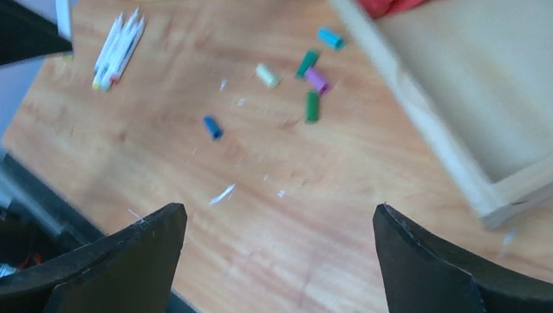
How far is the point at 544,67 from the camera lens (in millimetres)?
266

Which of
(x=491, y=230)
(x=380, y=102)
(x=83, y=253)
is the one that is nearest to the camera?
(x=83, y=253)

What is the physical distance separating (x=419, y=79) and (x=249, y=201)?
19.6 centimetres

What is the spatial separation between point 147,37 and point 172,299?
38.0 centimetres

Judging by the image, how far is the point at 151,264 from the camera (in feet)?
0.37

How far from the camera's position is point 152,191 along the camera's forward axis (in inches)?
17.85

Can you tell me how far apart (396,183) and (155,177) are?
0.29m

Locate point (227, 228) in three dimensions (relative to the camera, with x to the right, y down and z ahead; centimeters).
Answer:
(-4.9, 7.2, 37.7)

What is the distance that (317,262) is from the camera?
0.32 metres

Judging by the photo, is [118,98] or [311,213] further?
[118,98]

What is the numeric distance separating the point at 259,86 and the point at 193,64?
12.1 cm

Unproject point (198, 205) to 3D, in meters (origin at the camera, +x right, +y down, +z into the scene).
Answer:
(-0.084, 0.053, 0.407)

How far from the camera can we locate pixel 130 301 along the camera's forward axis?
100 millimetres

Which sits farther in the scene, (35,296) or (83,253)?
(83,253)

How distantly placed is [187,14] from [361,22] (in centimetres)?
31.2

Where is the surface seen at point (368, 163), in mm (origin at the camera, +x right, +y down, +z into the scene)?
(80, 6, 320)

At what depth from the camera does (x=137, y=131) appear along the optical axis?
0.51 m

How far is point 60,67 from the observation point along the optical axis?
68.6 cm

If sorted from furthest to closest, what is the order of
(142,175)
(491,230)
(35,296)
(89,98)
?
1. (89,98)
2. (142,175)
3. (491,230)
4. (35,296)

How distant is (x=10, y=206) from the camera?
24.00 inches

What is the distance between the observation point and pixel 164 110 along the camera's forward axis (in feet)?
1.61

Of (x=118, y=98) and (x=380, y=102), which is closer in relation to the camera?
(x=380, y=102)

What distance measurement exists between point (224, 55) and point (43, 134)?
377 mm
